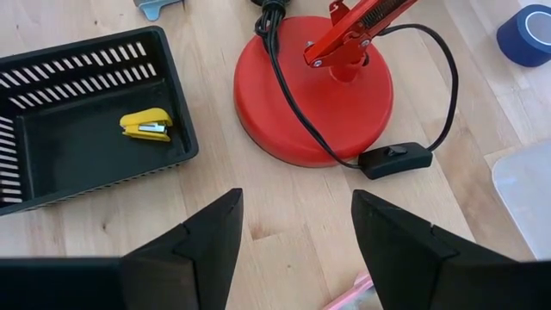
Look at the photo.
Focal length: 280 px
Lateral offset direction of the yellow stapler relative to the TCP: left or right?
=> left
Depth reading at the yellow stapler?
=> 231 mm
